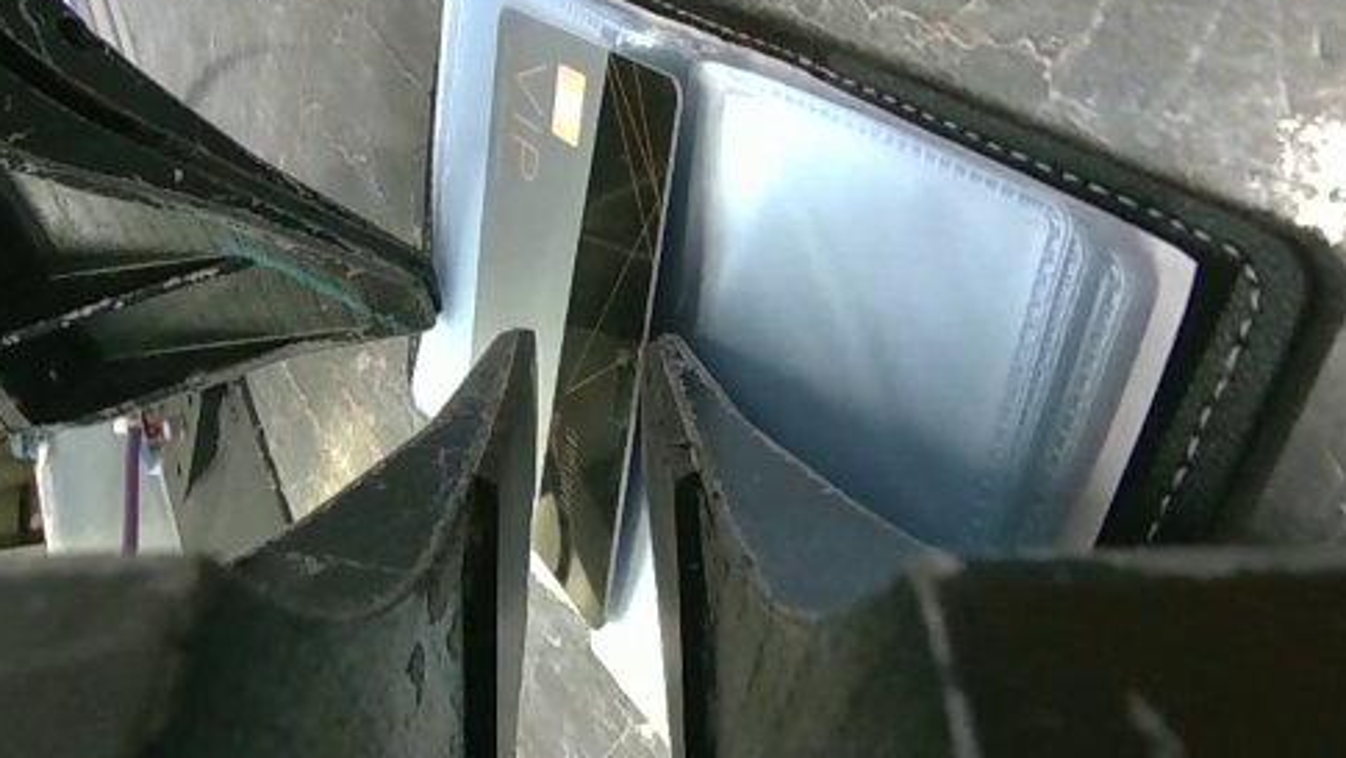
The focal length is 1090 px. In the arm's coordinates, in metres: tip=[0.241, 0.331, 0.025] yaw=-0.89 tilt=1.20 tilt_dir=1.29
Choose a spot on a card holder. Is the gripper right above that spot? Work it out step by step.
Card holder: pixel (1258, 320)
Where the gripper would land: (629, 353)
Error right in the image ~ 0.081 m
Error up in the image ~ 0.010 m
Image right, in the arm's axes = (cos(yaw), sin(yaw)) = (cos(-0.89), sin(-0.89)) = (0.629, -0.777)
Image up, in the arm's axes = (-sin(yaw), cos(yaw)) = (0.777, 0.629)
Move = error right * image right + error up * image up = 0.081 * (0.629, -0.777) + 0.010 * (0.777, 0.629) = (0.059, -0.057) m
New position = tip + move = (0.241, 0.331) + (0.059, -0.057) = (0.300, 0.274) m
Length of the move = sqrt(0.059**2 + (-0.057)**2) = 0.082 m
Lined up (within 0.02 m)? 0.082 >= 0.02, so no
